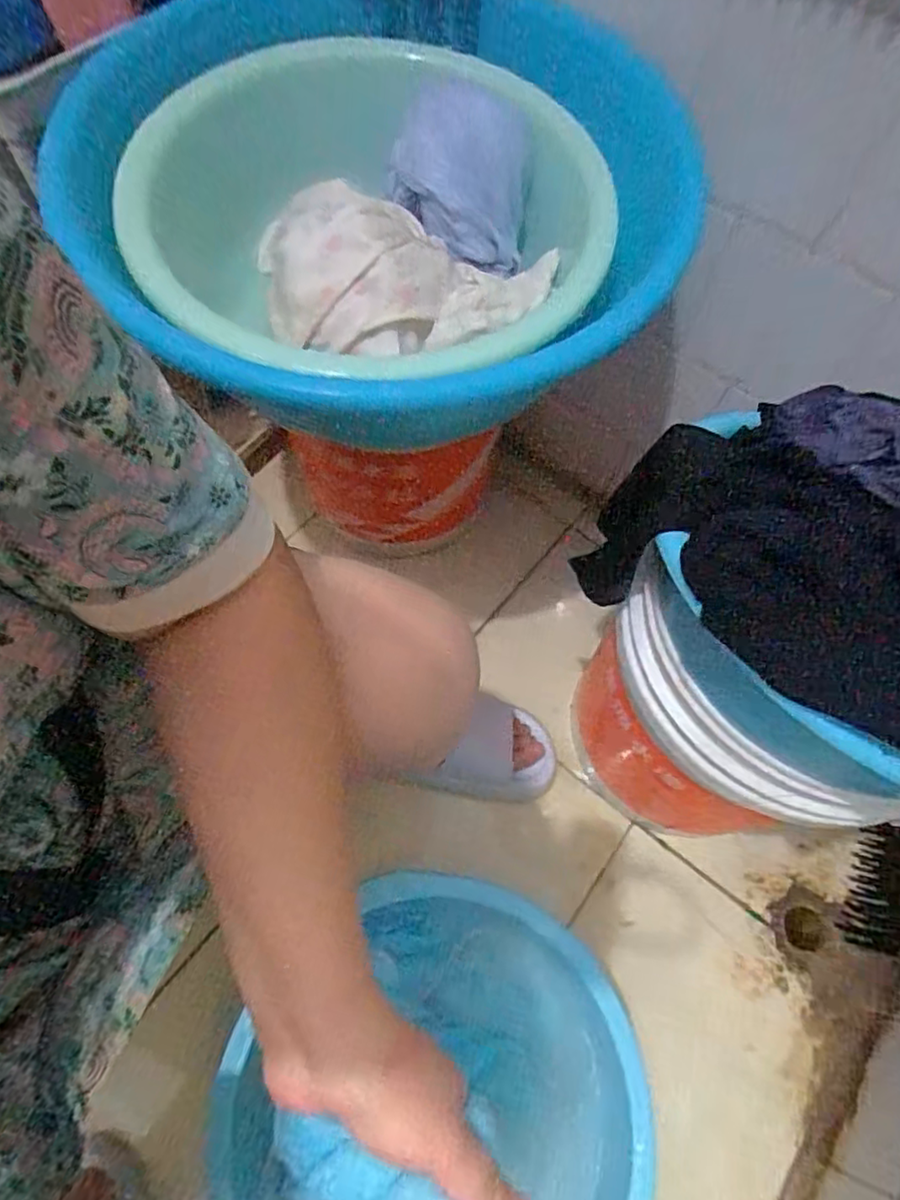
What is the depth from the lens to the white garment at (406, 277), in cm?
50.4
